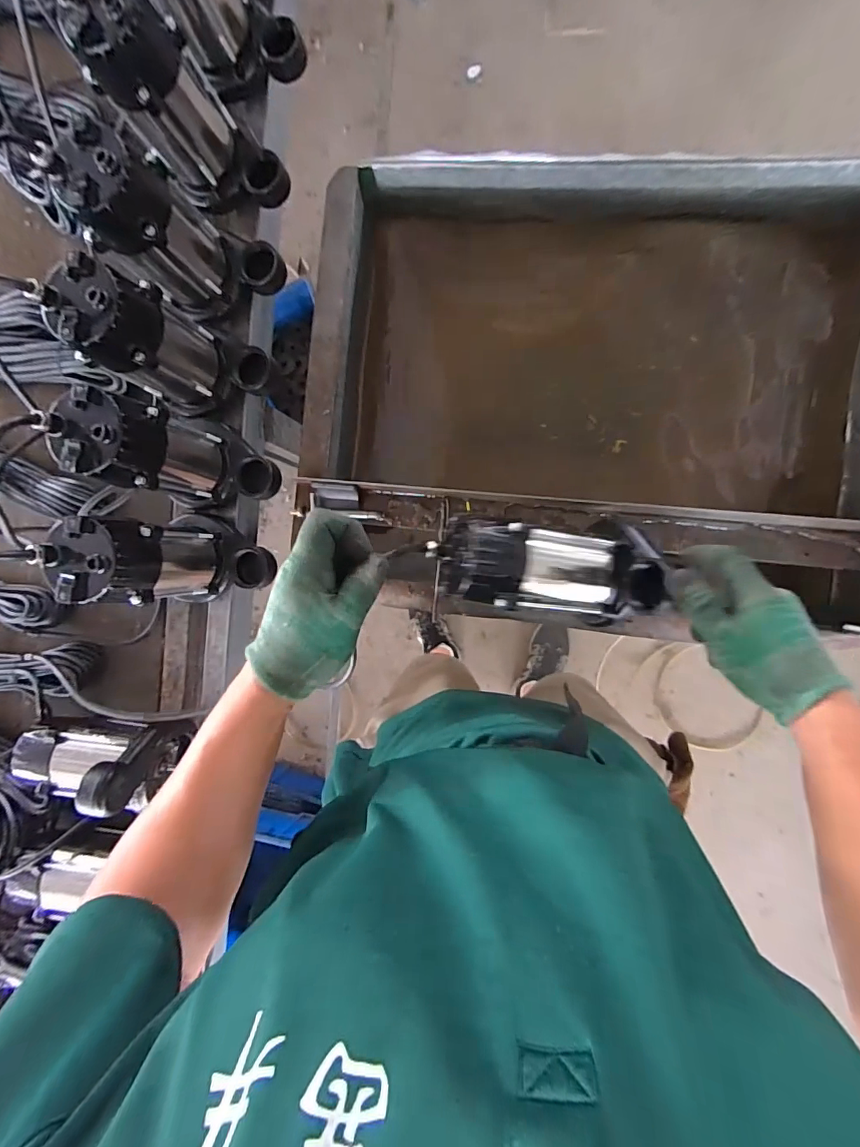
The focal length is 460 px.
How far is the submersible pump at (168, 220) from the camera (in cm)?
53.5
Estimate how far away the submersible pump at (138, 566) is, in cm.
56.5
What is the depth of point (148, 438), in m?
0.483
